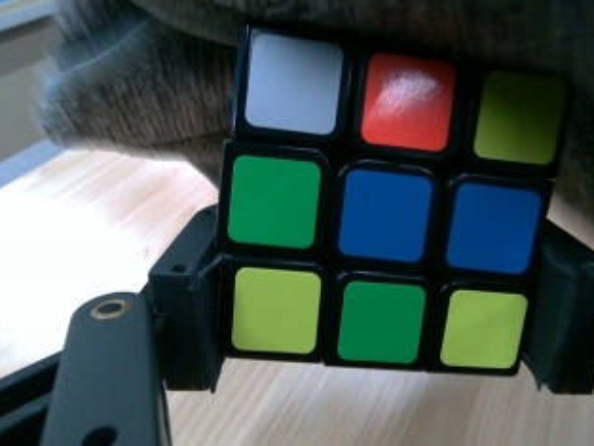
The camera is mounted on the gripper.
What's the as-the-crow-flies distance from the colour-tiled puzzle cube at pixel <384, 213> to the surface at <365, 40>?
0.031 m

How far is the surface at <200, 331> away from the surface at <171, 224>?
0.257 m

What depth would a depth sensor at the camera report for the surface at <443, 169>?
0.076 m

